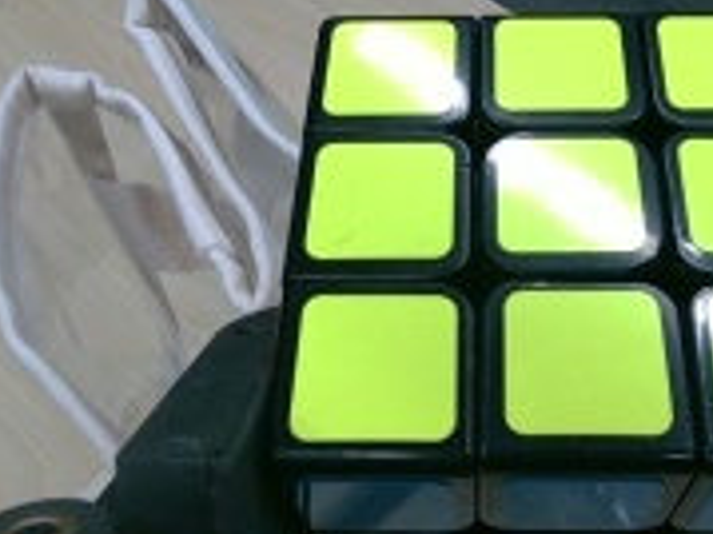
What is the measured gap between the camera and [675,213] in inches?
3.23

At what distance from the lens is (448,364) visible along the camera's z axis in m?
0.08

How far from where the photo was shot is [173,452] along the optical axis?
70 mm

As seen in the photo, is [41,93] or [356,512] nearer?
[356,512]

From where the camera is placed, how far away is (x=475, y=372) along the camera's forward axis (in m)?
0.08

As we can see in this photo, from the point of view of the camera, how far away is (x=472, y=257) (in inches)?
3.28

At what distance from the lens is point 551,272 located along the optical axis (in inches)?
3.19

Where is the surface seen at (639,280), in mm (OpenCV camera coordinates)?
(27, 1, 80)

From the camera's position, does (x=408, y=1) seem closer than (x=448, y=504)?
No

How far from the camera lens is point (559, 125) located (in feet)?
0.29

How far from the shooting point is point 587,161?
87mm

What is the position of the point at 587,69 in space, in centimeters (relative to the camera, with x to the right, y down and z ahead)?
(2.5, -2.2, 9.3)

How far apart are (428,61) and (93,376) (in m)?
0.29

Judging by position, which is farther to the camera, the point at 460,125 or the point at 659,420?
the point at 460,125

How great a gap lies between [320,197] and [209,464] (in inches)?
1.22

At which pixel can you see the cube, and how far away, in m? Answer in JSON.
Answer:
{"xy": [579, 257], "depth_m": 0.081}

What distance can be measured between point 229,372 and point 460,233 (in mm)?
26
